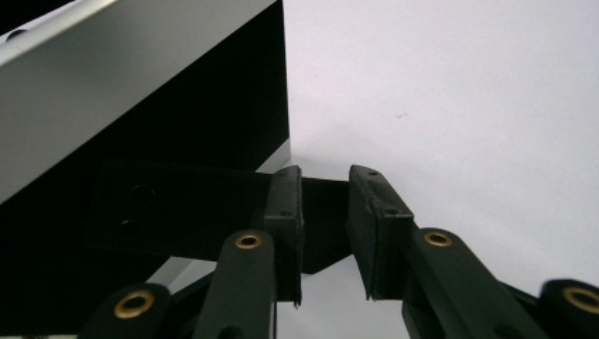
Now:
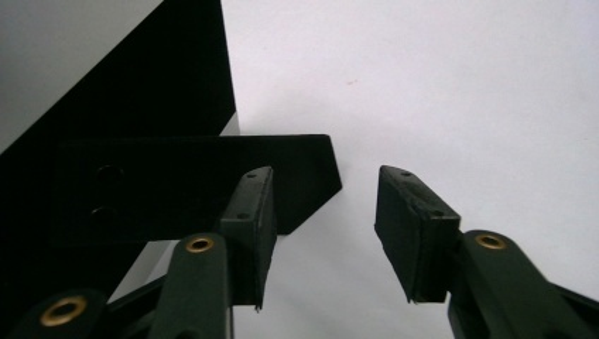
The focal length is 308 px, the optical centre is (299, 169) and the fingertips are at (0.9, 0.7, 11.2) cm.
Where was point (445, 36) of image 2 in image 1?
[506, 72]
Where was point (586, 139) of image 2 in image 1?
out of view
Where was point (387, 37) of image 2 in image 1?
[443, 70]
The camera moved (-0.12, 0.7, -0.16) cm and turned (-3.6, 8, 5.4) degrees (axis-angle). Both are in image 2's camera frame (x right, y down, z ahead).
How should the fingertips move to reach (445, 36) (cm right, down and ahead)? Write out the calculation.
Match in image 1: (506, 72)
Lens distortion: small
Without the rotation = (506, 72) rotated by (3.6, -8, -5.4) degrees = (442, 42)
Disparity in y = 42 − 36 = 6 px, too small to triangulate
Depth ≈ 26.3 cm
Right of the camera ≈ 12.6 cm
Down from the camera ≈ -11.5 cm
Offset = (right, down, depth) − fingertips = (12.6, -11.5, 26.3) − (0.9, 0.7, 11.2) = (11.7, -12.2, 15.1) cm
Would closing now pinch that exact spot? no
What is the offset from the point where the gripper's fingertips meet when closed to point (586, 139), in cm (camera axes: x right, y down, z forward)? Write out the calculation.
Match in image 1: out of view, so can't triangulate
Depth ≈ 19.7 cm
Right of the camera ≈ 18.6 cm
Down from the camera ≈ -1.9 cm
Offset = (right, down, depth) − fingertips = (18.6, -1.9, 19.7) − (0.9, 0.7, 11.2) = (17.7, -2.6, 8.5) cm
Would closing now pinch that exact spot? no
